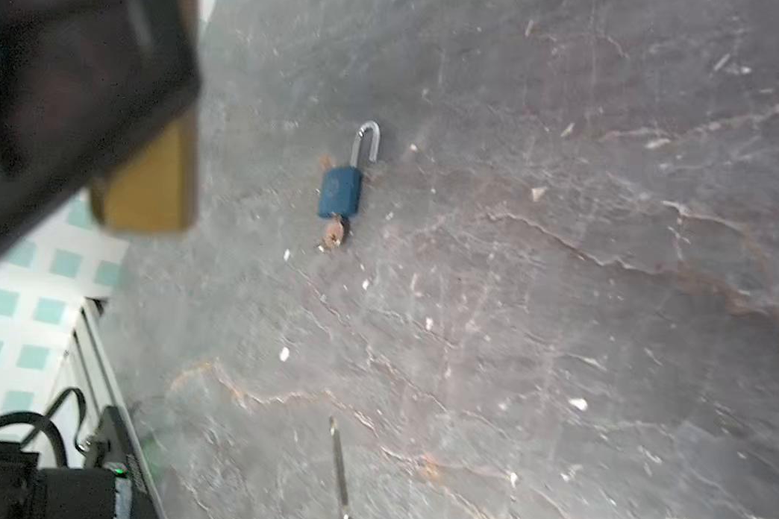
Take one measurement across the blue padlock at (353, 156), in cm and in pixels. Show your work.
Real span ≈ 5.5 cm
Opposite edges: (331, 217), (367, 121)
Span in pixels = √((367 - 331)² + (217 - 121)²) = 103 px
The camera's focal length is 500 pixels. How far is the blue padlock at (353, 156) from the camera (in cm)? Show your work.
Depth = focal length × real span / span in pixels = 500 × 5.5 / 103 = 26.7 cm
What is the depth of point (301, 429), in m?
0.271
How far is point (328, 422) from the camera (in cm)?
25.6
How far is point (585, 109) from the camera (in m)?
0.189
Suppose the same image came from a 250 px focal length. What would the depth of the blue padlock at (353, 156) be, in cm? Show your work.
Depth = focal length × real span / span in pixels = 250 × 5.5 / 103 = 13.3 cm
